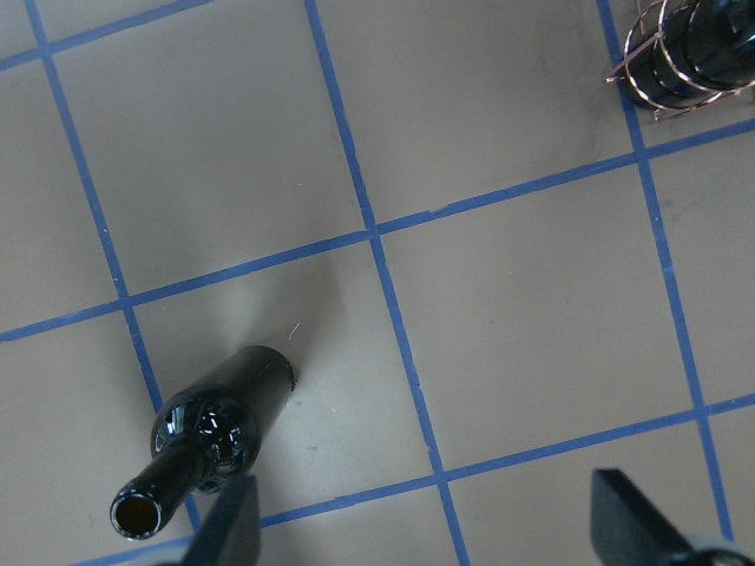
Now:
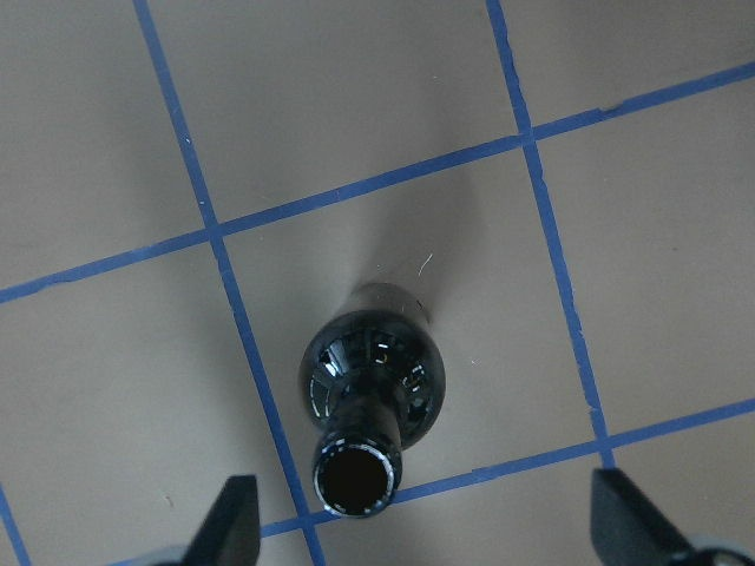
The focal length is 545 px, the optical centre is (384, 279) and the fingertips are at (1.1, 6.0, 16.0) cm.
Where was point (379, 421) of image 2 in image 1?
[172, 475]
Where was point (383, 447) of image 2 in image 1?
[157, 495]
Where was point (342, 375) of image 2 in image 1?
[176, 434]
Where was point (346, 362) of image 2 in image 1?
[181, 424]
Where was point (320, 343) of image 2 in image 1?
[171, 405]
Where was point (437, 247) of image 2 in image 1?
[304, 317]
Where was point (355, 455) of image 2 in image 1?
[135, 501]
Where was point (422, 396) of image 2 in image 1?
[239, 448]
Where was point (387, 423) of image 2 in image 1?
[176, 476]
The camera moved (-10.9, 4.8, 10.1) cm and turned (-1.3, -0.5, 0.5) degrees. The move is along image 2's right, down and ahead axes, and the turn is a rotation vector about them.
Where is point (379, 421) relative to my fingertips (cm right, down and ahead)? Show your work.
Same point in image 1: (172, 475)
Lens distortion: small
With the camera's turn undone = (172, 475) rotated by (1.3, 0.5, -0.5) degrees = (181, 462)
Disparity in x = 181 - 379 = -198 px
Pixels from centre = 181 - 384 = -203 px
Depth = (focal length * move right - pixels from centre * move ahead) / disparity = (545 * (-10.9) - (-203) * 10.1) / (-198) = (-5940.5 - (-2050.3)) / (-198) = -3890.2 / (-198) = 19.6 cm
Right of the camera = (x - centre x) * depth / focal length = (379 - 384) * 19.6 / 545 = -0.2 cm
Down from the camera = (y - centre y) * depth / focal length = (421 - 279) * 19.6 / 545 = 5.1 cm
Offset = (right, down, depth) - fingertips = (-0.2, 5.1, 19.6) - (1.1, 6.0, 16.0) = (-1.3, -0.9, 3.6) cm
Would closing now pinch that exact spot? no
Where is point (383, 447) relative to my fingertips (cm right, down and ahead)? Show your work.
Same point in image 1: (157, 495)
Lens distortion: small
With the camera's turn undone = (157, 495) rotated by (1.3, 0.5, -0.5) degrees = (166, 482)
Disparity in x = 166 - 383 = -217 px
Pixels from centre = 166 - 384 = -218 px
Depth = (focal length * move right - pixels from centre * move ahead) / disparity = (545 * (-10.9) - (-218) * 10.1) / (-217) = (-5940.5 - (-2201.8)) / (-217) = -3738.7 / (-217) = 17.2 cm
Right of the camera = (x - centre x) * depth / focal length = (383 - 384) * 17.2 / 545 = 0.0 cm
Down from the camera = (y - centre y) * depth / focal length = (447 - 279) * 17.2 / 545 = 5.3 cm
Offset = (right, down, depth) - fingertips = (0.0, 5.3, 17.2) - (1.1, 6.0, 16.0) = (-1.1, -0.7, 1.2) cm
Would closing now pinch that exact spot? maybe
